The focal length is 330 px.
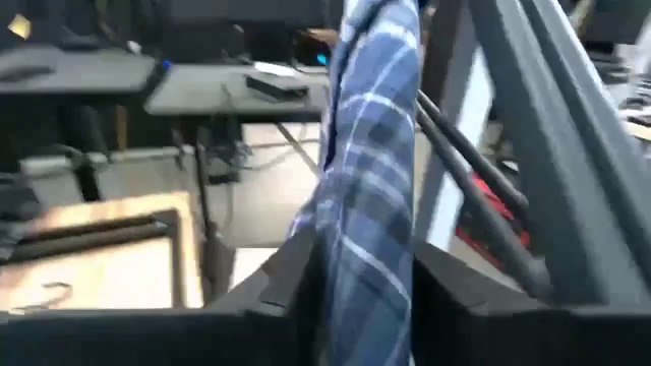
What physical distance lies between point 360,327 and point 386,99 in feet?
0.171

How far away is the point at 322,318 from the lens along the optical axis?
7.8 centimetres

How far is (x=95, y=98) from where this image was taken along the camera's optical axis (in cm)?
86.6

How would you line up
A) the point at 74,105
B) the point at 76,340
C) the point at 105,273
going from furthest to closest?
the point at 74,105, the point at 105,273, the point at 76,340

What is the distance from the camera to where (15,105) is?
84.5 cm

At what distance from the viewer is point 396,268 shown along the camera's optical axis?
0.072m

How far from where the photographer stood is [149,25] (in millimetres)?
1158

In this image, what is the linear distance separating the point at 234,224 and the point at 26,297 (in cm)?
138.8

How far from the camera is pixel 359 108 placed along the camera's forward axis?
0.080 metres

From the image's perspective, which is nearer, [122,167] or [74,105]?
[74,105]

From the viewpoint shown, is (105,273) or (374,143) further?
(105,273)

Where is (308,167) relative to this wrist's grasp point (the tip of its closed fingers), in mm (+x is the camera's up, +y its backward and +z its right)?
(142, -2532, -119)

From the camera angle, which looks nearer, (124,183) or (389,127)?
(389,127)

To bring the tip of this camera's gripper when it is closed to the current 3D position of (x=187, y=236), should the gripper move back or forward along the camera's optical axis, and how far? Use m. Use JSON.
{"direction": "forward", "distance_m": 0.585}

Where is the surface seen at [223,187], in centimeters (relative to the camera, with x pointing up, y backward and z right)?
(-3.5, -227.1, -68.4)

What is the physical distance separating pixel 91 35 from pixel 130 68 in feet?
1.105

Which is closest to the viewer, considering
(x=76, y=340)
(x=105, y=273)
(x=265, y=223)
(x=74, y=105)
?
(x=76, y=340)

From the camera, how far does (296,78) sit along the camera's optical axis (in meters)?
0.901

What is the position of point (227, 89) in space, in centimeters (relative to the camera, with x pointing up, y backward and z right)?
(24.1, -85.3, -24.7)

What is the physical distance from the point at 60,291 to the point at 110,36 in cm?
99.6

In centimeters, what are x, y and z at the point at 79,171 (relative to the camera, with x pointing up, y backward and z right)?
(4.8, -140.1, -104.4)

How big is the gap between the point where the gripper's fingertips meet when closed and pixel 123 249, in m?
0.700

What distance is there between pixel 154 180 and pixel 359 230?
99.19 inches

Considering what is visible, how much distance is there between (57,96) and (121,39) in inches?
16.97

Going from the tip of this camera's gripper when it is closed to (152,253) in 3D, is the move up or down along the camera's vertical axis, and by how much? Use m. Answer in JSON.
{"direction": "down", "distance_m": 0.124}

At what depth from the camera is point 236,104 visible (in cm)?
77.5

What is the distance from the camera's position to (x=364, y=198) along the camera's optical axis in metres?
0.074
